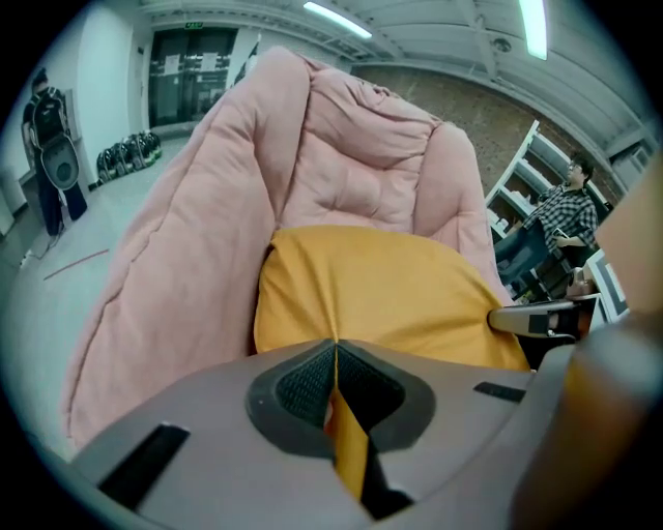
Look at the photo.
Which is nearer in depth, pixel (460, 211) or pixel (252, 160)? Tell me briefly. The nearer one is pixel (252, 160).
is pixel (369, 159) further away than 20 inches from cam Nope
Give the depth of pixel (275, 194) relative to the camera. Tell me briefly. Maybe 11.5 inches.
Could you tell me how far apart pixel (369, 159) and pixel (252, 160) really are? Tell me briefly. About 11.2 inches.
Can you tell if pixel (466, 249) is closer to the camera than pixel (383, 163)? Yep
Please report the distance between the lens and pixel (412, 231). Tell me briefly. 15.8 inches or so.
